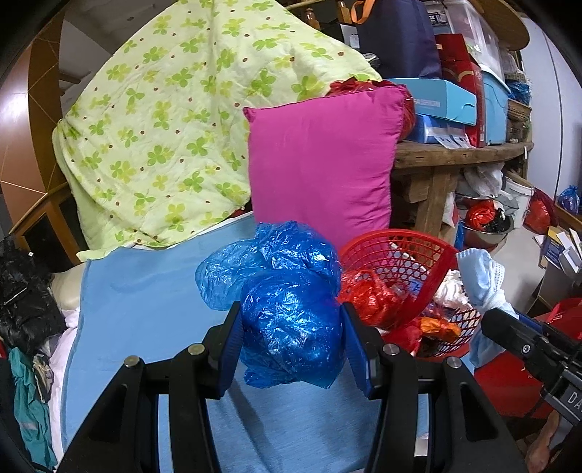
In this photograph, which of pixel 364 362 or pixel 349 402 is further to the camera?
pixel 349 402

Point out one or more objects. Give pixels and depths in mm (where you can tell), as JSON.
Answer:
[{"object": "blue sheet", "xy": [146, 291], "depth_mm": 544}, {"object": "crumpled blue plastic bag", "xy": [287, 309], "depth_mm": 102}, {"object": "pink pillow", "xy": [324, 160], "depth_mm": 378}, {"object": "green clover quilt", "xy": [182, 127], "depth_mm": 824}, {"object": "red mesh basket", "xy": [404, 262]}]

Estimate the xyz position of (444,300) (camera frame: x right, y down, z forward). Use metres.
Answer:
(0.224, 0.074, 0.263)

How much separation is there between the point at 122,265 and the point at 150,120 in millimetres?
666

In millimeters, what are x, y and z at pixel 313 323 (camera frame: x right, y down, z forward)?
(11, 34, 100)

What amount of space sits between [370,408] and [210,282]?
29.1cm

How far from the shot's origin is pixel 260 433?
23.6 centimetres

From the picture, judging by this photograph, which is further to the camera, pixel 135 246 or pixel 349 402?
pixel 135 246

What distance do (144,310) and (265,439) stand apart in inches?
17.53

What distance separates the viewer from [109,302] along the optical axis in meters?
0.520

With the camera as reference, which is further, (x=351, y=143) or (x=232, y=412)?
(x=351, y=143)

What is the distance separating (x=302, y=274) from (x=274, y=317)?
2.9 cm

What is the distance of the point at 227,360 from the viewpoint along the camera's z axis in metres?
0.078

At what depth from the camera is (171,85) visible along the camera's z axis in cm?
70.9

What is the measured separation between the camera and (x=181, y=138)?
2.762 ft

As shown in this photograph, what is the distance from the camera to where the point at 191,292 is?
512 mm

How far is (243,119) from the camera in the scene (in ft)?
2.298

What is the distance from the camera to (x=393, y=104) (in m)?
0.282
